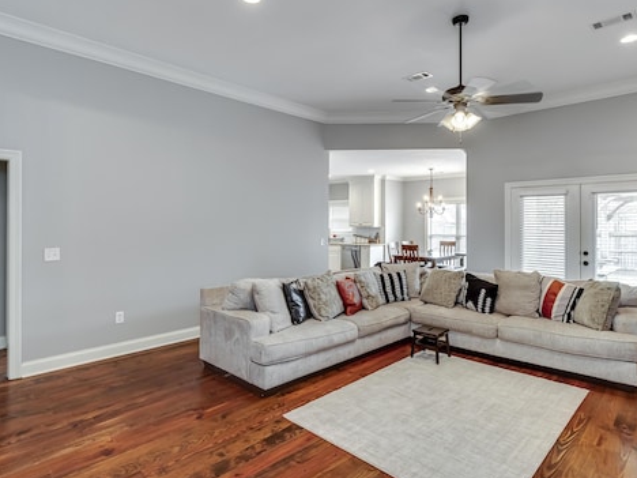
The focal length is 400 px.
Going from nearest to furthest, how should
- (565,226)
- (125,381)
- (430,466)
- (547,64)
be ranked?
(430,466) → (125,381) → (547,64) → (565,226)

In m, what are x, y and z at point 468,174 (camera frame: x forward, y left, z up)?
(6.44, -2.42, 1.03)

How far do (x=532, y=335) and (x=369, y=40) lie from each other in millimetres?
3289

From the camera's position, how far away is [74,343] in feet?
13.5

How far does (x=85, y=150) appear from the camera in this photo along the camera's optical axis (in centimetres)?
417

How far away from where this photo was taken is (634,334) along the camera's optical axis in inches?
139

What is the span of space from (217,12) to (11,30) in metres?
1.92

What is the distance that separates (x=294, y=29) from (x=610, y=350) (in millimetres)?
4023

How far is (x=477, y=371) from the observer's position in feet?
12.6

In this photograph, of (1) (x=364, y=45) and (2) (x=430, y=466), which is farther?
(1) (x=364, y=45)

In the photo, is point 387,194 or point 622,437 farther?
point 387,194

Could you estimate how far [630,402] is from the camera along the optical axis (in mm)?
3198

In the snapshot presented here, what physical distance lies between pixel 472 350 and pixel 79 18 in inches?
197

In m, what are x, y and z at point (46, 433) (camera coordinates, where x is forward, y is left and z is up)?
(2.77, 1.85, -1.33)

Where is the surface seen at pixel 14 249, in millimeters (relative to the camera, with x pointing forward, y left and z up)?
(3743, 2797, -100)

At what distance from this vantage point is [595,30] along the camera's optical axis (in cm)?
370

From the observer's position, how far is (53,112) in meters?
3.97

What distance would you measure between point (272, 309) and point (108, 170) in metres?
2.37

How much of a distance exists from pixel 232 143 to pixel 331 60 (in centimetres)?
178

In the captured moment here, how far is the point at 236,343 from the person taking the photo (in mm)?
3569

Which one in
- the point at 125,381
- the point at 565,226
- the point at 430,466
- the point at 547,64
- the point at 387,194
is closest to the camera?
the point at 430,466

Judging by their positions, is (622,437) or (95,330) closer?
(622,437)

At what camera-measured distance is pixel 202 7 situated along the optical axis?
3.42 meters
